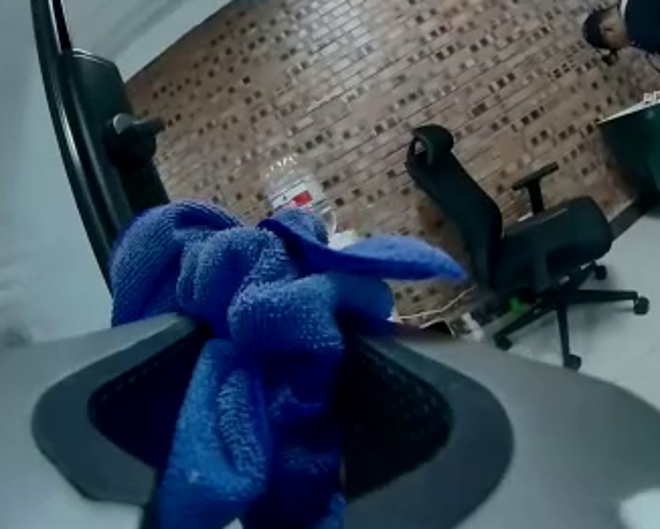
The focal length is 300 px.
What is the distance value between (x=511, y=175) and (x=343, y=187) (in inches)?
36.47

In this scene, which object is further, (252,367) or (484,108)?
(484,108)

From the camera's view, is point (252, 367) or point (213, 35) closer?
point (252, 367)

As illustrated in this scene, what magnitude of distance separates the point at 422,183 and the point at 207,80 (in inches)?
53.59

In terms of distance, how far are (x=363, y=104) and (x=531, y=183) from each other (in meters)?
0.955

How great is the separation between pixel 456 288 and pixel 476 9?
1.552 meters

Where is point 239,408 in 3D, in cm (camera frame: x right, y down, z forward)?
(-2.7, 4.7, 9.7)

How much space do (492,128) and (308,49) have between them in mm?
1110

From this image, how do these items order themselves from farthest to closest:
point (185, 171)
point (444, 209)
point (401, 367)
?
1. point (185, 171)
2. point (444, 209)
3. point (401, 367)

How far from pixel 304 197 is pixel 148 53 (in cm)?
147.4

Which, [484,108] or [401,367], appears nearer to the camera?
[401,367]

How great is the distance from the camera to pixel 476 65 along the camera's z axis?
54.70 inches

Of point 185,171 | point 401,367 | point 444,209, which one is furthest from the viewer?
point 185,171

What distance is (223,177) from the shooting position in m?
1.667

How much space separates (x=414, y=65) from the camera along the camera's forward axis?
4.639 feet

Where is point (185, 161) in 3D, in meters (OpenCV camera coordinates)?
(-0.879, -0.597, 1.653)

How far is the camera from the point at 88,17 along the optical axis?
114.5 centimetres

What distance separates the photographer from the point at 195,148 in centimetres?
162.7

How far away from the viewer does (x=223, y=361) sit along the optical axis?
0.341 feet

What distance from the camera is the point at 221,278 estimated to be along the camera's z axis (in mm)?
101

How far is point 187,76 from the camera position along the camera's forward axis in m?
1.491

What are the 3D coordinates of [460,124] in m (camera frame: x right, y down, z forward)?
(0.723, -0.697, 1.494)

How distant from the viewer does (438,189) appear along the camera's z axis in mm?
1254
